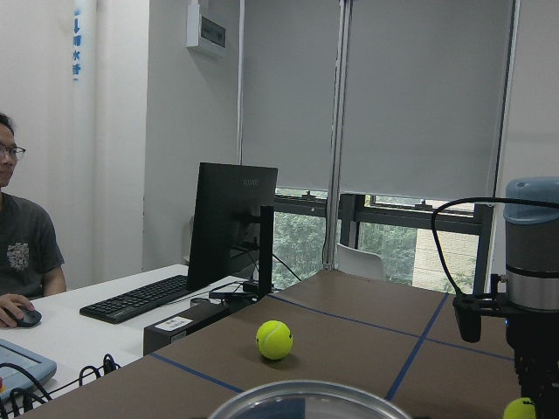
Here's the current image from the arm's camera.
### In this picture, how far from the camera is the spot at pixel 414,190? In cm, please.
Its depth is about 247.5cm.

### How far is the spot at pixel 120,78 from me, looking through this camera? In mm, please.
Approximately 2281mm.

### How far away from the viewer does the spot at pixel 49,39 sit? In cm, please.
226.4cm, roughly.

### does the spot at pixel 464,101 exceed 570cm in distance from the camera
no

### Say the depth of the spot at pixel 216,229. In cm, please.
Its depth is about 104.7cm.

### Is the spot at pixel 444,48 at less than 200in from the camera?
yes

